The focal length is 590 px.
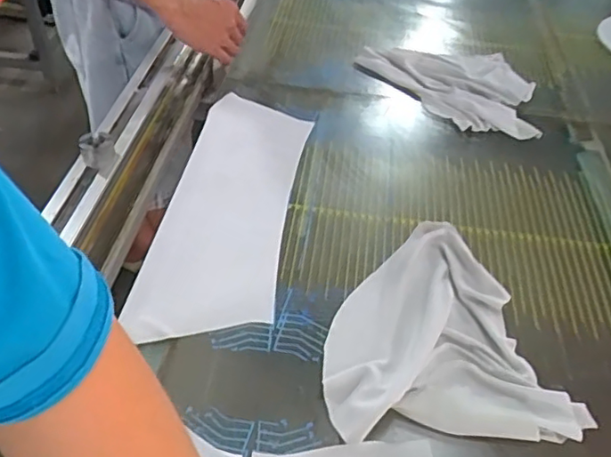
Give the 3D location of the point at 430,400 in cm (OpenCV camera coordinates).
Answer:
(11.5, 15.8, 53.9)

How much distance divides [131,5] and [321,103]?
13.62 inches

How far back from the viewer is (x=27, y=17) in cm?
228.1

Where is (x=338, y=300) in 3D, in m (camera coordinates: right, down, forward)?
(0.034, 0.076, 0.617)

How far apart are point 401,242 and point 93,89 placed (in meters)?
0.659

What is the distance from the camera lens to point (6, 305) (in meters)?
0.232

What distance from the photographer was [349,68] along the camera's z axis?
3.288ft

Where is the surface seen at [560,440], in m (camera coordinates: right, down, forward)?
(0.228, 0.190, 0.525)

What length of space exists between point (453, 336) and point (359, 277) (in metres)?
0.123

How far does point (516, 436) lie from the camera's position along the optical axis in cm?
52.3

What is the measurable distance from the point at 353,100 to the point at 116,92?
1.400ft

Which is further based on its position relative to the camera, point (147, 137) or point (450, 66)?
point (450, 66)

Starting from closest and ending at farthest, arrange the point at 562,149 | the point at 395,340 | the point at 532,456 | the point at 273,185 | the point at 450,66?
the point at 532,456 < the point at 395,340 < the point at 273,185 < the point at 562,149 < the point at 450,66

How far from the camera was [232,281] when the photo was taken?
2.188ft

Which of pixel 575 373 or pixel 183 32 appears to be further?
pixel 183 32

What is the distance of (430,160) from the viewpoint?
83.9 cm

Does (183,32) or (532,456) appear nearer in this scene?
(532,456)

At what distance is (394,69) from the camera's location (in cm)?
101.6

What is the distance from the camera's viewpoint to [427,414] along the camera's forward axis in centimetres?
53.2

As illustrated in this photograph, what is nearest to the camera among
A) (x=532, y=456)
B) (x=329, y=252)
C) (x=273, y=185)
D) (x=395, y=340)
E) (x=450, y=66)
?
(x=532, y=456)

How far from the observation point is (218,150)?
82.8 cm

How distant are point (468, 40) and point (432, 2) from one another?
0.827 ft

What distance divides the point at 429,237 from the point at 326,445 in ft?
0.948
